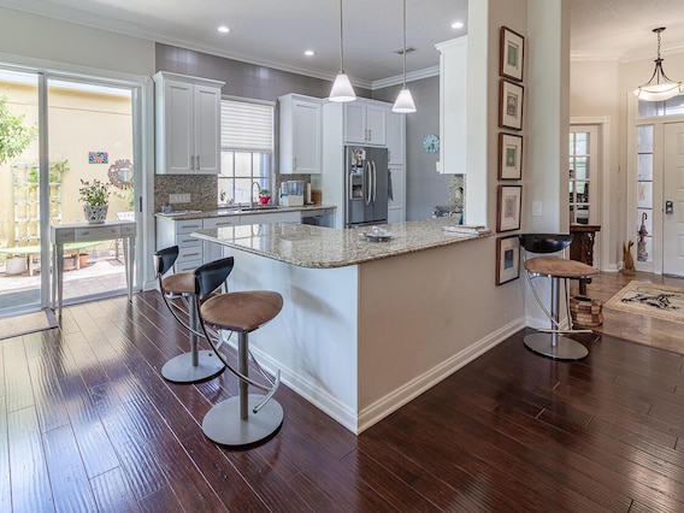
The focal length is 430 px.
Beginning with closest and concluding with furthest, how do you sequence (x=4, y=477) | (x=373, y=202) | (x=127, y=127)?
1. (x=4, y=477)
2. (x=127, y=127)
3. (x=373, y=202)

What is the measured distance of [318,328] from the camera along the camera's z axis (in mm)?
2454

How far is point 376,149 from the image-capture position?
254 inches

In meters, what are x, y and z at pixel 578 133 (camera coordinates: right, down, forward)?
(3.45, -1.80, 6.33)

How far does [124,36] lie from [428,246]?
4252mm

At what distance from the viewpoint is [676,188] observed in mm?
5898

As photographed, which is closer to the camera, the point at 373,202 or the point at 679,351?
the point at 679,351

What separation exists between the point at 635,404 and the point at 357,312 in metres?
1.74

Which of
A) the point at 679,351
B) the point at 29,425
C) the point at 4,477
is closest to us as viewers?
the point at 4,477

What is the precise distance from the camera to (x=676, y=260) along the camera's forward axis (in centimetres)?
597

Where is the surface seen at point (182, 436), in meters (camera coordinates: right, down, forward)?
(-0.82, 0.93, 2.18)

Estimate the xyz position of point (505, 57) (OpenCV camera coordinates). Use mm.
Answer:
(1236, -1513, 3273)

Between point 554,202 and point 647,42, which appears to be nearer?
point 554,202

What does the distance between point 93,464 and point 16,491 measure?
289 millimetres

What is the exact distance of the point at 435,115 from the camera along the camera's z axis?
6516 mm

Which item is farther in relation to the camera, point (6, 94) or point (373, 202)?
point (373, 202)

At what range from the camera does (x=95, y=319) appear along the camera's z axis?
4.01 metres

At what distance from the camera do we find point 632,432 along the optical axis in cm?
222

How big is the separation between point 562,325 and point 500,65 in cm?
223

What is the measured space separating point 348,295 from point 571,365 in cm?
186

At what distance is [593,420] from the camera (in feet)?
7.64

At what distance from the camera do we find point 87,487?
179 cm

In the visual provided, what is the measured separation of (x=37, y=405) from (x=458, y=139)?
3561 millimetres
